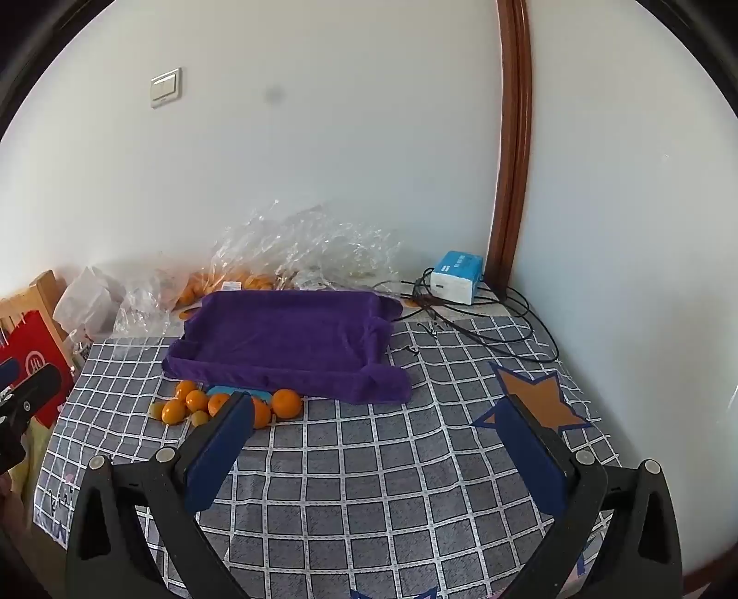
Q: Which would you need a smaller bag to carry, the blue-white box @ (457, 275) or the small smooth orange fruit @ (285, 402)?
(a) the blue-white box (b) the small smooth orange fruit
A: (b)
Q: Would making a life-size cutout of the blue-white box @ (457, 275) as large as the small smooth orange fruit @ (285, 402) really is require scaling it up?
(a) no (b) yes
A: (a)
